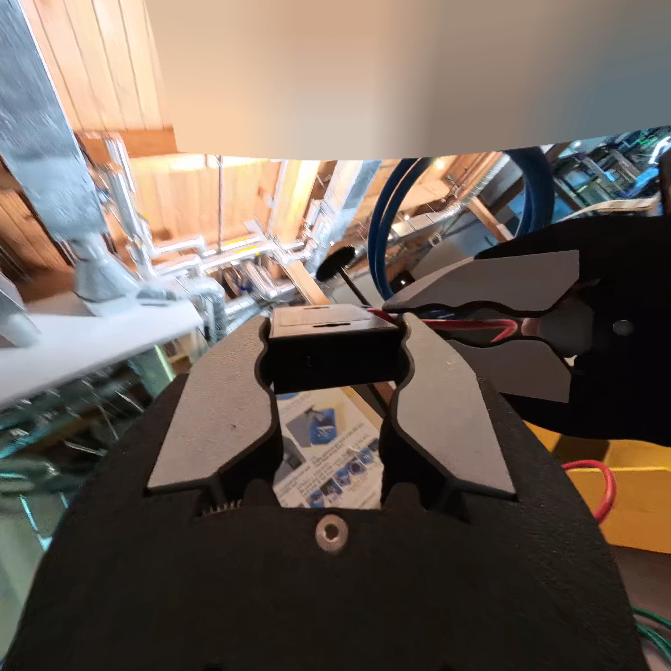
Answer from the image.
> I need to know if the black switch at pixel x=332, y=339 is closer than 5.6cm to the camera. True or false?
false
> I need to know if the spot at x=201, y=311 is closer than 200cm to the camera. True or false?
false
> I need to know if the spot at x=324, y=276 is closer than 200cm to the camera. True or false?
false
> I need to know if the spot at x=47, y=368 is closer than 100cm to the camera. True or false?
false
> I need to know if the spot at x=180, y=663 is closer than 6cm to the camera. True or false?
true
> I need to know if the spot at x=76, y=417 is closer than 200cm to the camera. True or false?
false
